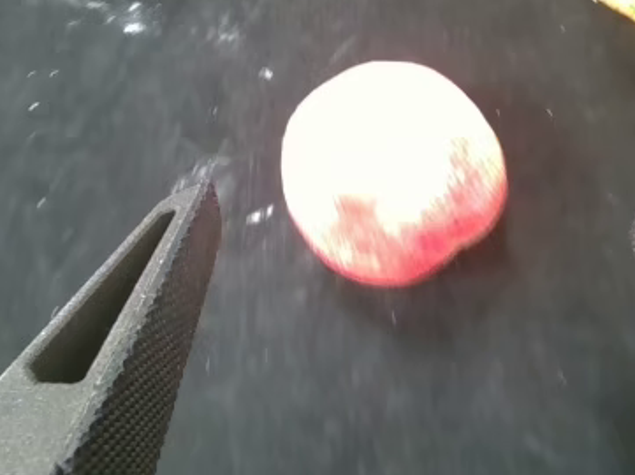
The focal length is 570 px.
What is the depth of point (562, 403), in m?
0.197
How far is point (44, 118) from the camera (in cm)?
24.2
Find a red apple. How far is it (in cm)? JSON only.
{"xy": [393, 159], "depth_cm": 15.1}
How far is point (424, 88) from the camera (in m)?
0.163
